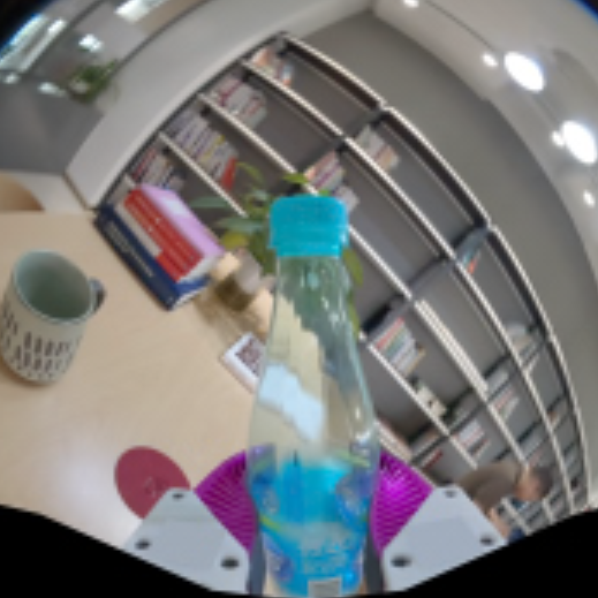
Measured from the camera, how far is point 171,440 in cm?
29.6

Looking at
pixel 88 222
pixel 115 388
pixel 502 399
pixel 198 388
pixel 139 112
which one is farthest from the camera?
pixel 502 399

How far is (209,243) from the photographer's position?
57.2 cm

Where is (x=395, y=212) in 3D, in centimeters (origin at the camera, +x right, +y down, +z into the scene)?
(70.3, -64.9, 208.7)

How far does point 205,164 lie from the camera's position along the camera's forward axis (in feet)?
6.412

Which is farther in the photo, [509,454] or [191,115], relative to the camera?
[509,454]

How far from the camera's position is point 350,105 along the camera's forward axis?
6.447 feet

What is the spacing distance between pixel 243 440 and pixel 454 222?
2231 mm

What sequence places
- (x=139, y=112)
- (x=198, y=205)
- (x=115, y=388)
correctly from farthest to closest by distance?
(x=139, y=112) → (x=198, y=205) → (x=115, y=388)

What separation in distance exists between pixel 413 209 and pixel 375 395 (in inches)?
58.85

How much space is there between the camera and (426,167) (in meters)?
1.998

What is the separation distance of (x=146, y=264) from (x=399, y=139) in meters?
2.146

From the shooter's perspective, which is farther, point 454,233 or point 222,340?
point 454,233

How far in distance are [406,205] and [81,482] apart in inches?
81.64

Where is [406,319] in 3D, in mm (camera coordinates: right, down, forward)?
(809, 146, 2184)

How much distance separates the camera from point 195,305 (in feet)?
1.995

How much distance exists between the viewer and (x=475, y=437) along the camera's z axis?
213.3 centimetres

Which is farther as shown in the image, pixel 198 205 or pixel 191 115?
pixel 191 115

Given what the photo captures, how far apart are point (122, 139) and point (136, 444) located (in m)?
2.339

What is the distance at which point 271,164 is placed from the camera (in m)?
2.089

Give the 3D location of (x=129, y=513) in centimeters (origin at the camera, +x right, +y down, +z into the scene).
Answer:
(-15.3, 18.2, 18.0)

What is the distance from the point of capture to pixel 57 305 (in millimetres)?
239

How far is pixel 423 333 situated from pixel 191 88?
8.465 feet
